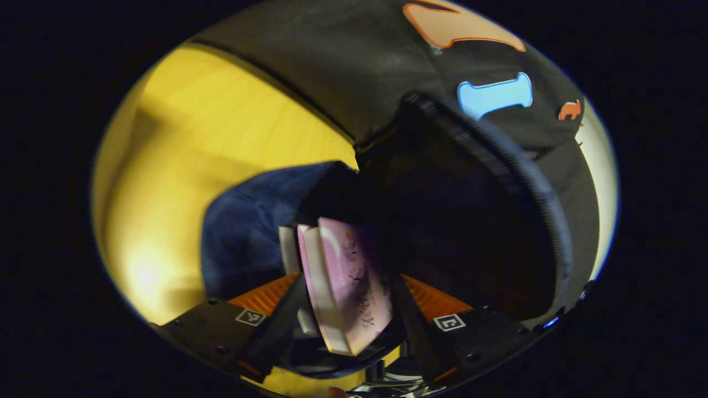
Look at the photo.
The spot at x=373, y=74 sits 278 mm from the camera.
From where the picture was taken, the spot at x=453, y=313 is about 72 mm away.
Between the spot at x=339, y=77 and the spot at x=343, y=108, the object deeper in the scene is the spot at x=343, y=108.
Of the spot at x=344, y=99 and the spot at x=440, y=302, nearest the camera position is the spot at x=440, y=302.
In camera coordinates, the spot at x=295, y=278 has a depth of 132 mm.
